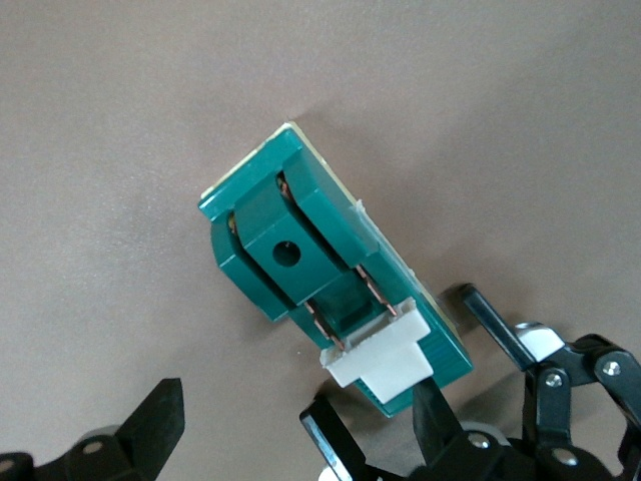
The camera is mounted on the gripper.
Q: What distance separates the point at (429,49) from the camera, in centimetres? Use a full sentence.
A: The camera sees the point at (429,49) at a depth of 13.8cm.
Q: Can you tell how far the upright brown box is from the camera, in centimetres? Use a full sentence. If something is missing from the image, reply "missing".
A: missing
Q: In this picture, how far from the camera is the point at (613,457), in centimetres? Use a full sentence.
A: The point at (613,457) is at a depth of 20.3cm.
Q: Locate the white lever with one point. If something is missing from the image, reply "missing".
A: (386,364)
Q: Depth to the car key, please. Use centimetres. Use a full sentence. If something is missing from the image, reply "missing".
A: missing
